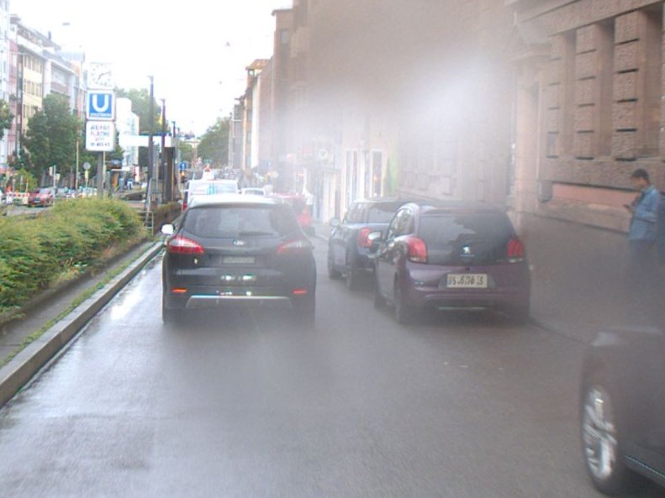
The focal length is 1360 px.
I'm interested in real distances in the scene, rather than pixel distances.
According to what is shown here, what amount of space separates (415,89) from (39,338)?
90.5 feet

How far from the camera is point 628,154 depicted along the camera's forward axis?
1952 cm

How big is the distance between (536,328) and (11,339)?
6.70 metres

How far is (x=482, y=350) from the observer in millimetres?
14025

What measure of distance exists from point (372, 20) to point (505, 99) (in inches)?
920

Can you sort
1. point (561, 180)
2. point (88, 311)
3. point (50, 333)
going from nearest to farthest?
1. point (50, 333)
2. point (88, 311)
3. point (561, 180)

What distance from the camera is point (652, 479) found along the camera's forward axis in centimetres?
680

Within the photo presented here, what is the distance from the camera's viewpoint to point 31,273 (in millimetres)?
15844

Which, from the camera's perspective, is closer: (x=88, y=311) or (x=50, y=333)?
(x=50, y=333)

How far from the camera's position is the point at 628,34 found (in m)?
19.6

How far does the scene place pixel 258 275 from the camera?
48.5ft

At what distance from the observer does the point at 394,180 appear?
45564 mm

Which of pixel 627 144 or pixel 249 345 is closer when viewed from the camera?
pixel 249 345

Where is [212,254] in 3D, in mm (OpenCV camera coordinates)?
(-1317, 52, 14775)

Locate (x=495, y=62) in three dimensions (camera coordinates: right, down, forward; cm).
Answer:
(347, -379, 2905)

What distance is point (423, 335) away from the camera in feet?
52.7

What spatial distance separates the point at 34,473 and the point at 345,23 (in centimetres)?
5704

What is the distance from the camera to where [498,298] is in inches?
645

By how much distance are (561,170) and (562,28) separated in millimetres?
2280

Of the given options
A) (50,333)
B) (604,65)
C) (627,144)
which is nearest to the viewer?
(50,333)

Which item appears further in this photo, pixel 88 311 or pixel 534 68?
pixel 534 68

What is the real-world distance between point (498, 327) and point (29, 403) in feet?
25.8

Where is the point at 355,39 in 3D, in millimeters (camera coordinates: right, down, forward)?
(927, -8287, 55964)
